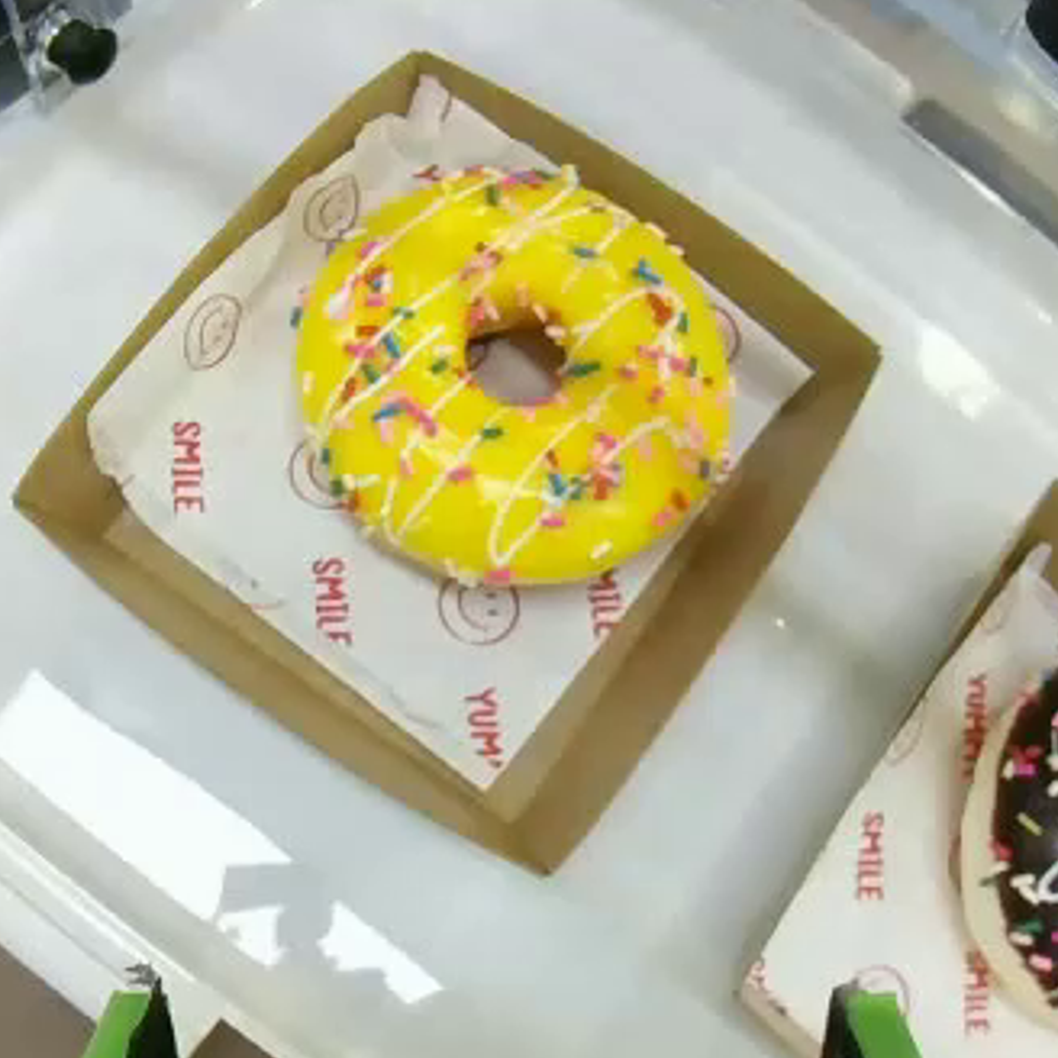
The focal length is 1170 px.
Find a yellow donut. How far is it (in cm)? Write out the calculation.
Pixel: (491, 491)
Edge pixels: (298, 375), (724, 375)
Apparent size = 724 - 298 = 426 px
Real size ≈ 8.9 cm
Distance from the camera = focal length × real size / apparent size = 1170 × 8.9 / 426 = 24.4 cm
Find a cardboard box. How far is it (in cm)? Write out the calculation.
Pixel: (566, 775)
Edge pixels: (194, 259), (727, 628)
Apparent size = √((727 - 194)² + (628 - 259)²) = 648 px
Real size ≈ 13.6 cm
Distance from the camera = focal length × real size / apparent size = 1170 × 13.6 / 648 = 24.6 cm
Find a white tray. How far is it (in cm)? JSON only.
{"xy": [549, 1040], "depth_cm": 24.1}
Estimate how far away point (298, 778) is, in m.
0.244
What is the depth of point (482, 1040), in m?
0.239
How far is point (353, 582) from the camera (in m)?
0.252
